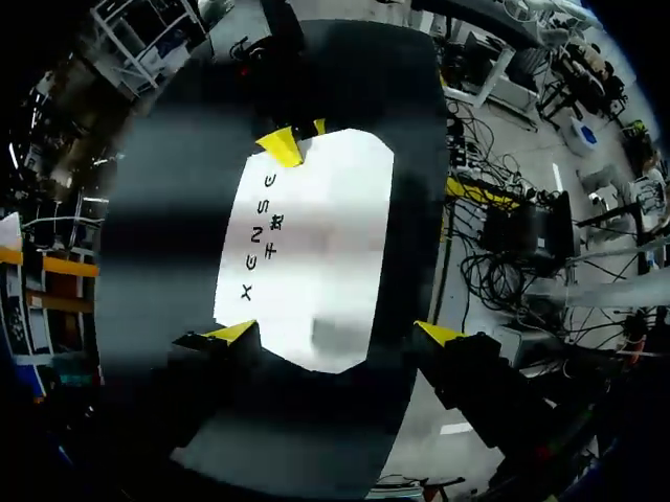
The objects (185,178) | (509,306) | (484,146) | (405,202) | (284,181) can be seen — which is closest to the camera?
(284,181)

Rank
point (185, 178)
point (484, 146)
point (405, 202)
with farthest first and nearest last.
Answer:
point (484, 146)
point (185, 178)
point (405, 202)

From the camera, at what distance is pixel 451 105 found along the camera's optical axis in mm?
1118

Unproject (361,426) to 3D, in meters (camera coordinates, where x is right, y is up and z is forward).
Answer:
(0.031, -0.228, 0.209)

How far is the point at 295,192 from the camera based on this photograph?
190 mm

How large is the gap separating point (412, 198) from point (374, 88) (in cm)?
19.6

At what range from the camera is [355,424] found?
0.210 m

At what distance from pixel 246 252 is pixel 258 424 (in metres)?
0.243

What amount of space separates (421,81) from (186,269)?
0.476 m

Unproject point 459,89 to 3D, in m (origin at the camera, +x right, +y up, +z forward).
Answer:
(0.846, 1.084, 1.071)

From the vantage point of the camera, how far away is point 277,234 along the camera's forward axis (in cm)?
18.9

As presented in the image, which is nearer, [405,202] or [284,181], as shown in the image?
[284,181]

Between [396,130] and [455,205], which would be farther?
[455,205]

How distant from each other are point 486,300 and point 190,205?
107.9 cm

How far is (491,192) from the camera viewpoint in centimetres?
96.2

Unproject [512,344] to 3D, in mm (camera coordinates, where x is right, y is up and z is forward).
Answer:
(719, -407, 623)

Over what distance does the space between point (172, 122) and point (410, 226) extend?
497 millimetres

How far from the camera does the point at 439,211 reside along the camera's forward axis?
24.5 cm

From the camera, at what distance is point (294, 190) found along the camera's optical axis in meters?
0.191

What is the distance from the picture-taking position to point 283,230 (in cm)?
18.8

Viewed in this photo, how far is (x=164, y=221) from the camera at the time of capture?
275 millimetres

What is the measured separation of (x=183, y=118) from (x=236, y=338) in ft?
1.496
